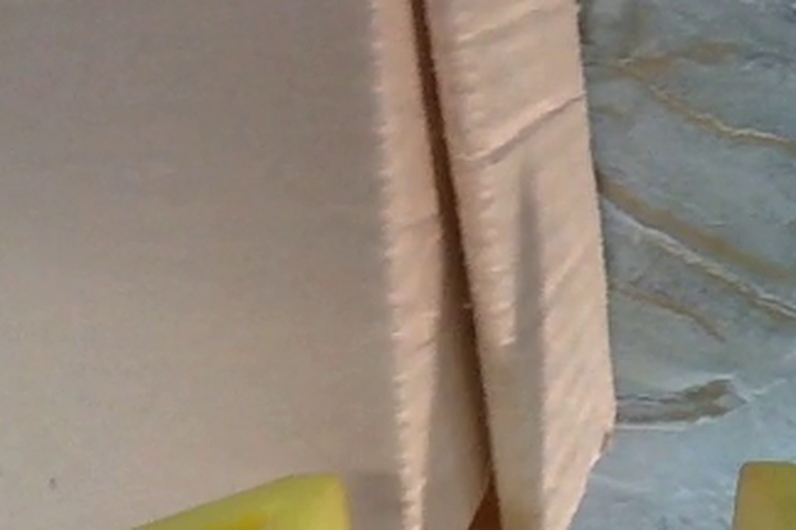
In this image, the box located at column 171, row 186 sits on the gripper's left.
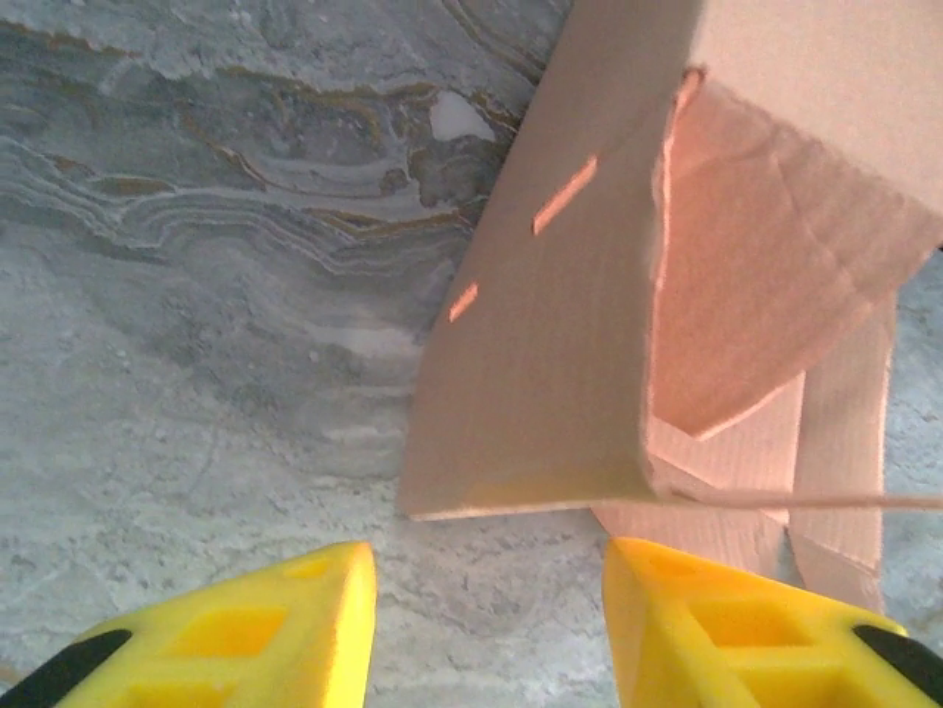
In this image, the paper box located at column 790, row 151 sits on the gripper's right.
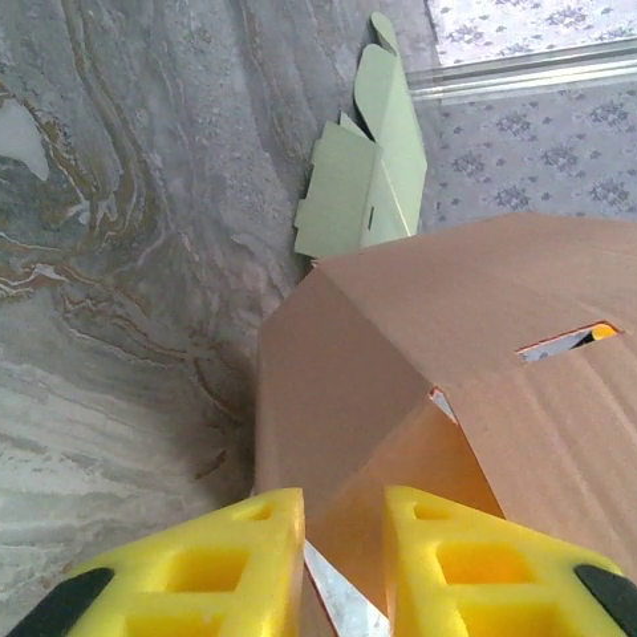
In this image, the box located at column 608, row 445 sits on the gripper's right.
